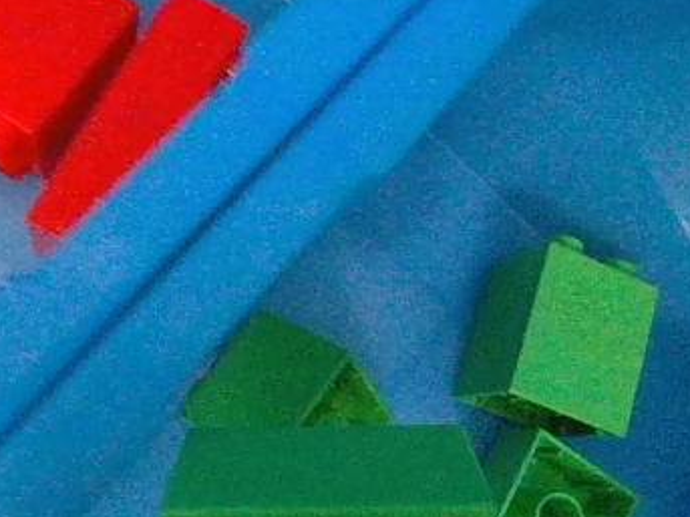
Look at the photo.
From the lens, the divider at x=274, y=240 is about 89 millimeters away.
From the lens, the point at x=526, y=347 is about 182 millimeters away.
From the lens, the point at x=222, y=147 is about 90 millimeters away.
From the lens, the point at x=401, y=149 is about 97 millimeters away.
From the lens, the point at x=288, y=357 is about 172 millimeters away.
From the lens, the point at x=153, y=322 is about 83 millimeters away.
